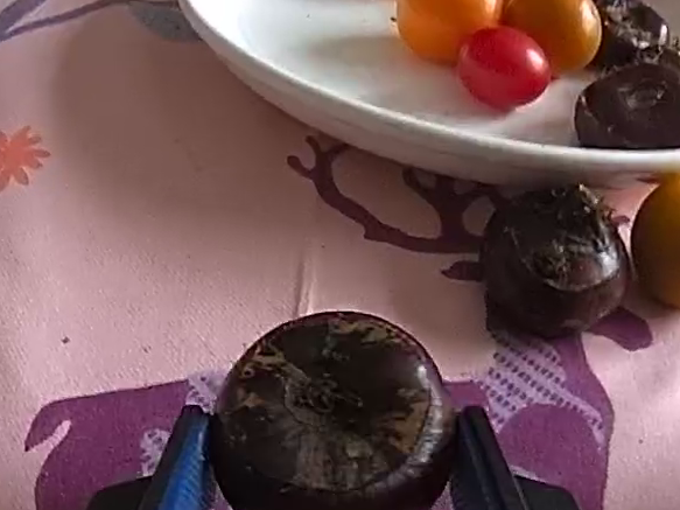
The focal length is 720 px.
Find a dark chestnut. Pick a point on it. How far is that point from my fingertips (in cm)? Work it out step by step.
Where the fingertips would meet: pixel (328, 438), depth ≈ 13.1 cm
Dark chestnut: pixel (335, 428), depth ≈ 11.1 cm
Ahead = object depth − fingertip depth = 11.1 − 13.1 = -2.0 cm
Right of the fingertips ≈ 0.1 cm
Down from the fingertips ≈ -0.7 cm
Total distance = √(ahead² + right² + down²) = √((-2.0)² + 0.1² + (-0.7)²) = 2.1 cm
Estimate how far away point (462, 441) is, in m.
0.111
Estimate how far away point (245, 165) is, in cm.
23.0
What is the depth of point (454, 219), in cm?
21.6
